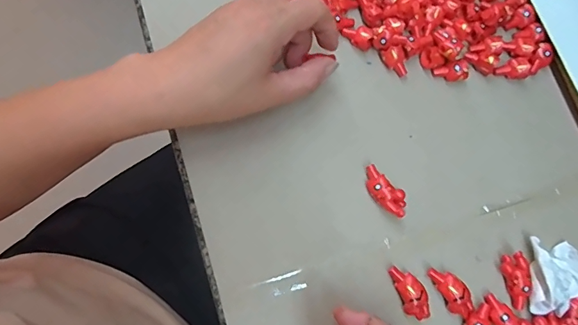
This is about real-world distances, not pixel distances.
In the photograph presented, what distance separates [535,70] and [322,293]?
249mm

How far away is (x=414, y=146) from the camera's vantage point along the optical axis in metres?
0.337

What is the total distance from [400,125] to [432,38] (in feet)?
0.244

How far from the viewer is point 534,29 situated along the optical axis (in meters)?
0.354

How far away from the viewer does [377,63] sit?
34.8 centimetres

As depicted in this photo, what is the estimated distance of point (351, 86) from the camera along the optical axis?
34.1cm

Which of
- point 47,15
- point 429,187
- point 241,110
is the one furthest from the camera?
point 47,15

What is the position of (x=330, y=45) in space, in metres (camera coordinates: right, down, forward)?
(0.031, -0.086, 0.314)

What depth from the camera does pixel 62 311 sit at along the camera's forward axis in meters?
0.318

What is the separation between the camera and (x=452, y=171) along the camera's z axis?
333mm

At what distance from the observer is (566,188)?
13.34 inches

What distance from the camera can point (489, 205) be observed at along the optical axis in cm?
32.9

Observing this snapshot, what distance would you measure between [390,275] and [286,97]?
0.148m

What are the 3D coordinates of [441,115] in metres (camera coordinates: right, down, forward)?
(0.122, -0.038, 0.344)

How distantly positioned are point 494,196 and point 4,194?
353mm

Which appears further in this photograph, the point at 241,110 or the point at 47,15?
the point at 47,15

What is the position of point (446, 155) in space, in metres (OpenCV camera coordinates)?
(0.123, -0.005, 0.336)

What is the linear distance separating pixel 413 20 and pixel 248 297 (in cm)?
25.3

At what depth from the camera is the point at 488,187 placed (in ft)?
1.086

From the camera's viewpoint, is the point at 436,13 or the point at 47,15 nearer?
the point at 436,13

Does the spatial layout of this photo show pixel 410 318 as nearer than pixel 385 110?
Yes

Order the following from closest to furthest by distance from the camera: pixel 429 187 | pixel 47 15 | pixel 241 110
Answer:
pixel 241 110
pixel 429 187
pixel 47 15

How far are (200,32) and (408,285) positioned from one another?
0.731 ft
